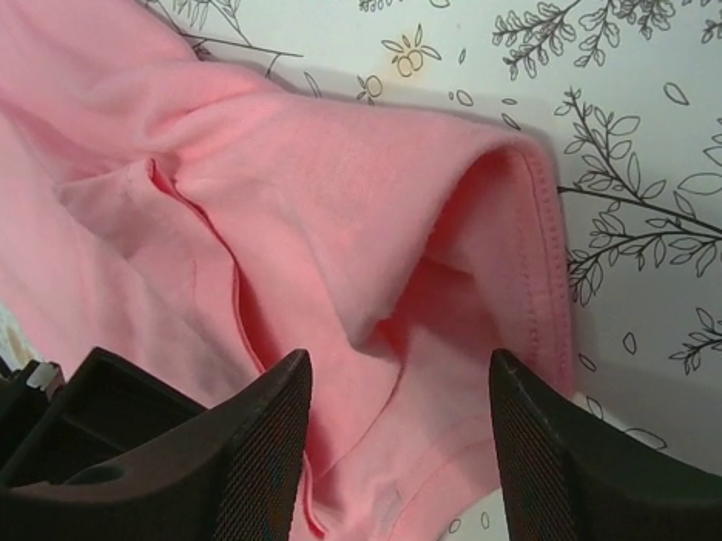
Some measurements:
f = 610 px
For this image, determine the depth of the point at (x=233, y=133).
About 0.193 m
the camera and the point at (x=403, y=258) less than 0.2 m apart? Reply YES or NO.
YES
